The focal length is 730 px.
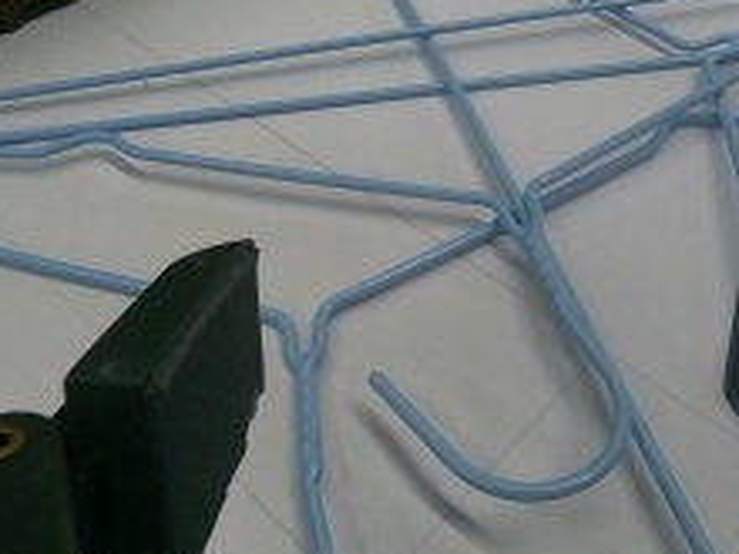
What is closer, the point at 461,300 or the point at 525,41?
the point at 461,300

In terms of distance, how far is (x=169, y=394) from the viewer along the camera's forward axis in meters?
0.071

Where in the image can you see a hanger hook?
(518, 491)

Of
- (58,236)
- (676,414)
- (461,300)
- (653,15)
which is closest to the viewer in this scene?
(676,414)

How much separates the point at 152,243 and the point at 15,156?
75 mm

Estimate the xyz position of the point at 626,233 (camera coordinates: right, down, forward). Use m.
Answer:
(0.082, -0.014, 0.225)

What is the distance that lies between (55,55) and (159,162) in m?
0.092

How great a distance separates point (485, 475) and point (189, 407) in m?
0.107

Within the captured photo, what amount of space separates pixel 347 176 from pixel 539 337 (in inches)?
3.48

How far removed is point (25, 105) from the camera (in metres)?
0.294

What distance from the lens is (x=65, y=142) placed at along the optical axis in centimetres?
27.5

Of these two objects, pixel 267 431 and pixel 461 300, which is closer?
pixel 267 431

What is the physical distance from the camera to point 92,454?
0.071 m

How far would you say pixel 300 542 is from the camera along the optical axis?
0.174 m

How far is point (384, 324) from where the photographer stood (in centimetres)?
21.1

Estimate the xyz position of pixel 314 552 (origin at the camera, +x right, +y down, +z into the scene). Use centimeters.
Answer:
(-1.2, 6.3, 17.2)

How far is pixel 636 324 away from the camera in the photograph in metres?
0.203

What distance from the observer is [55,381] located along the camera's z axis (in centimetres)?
21.0
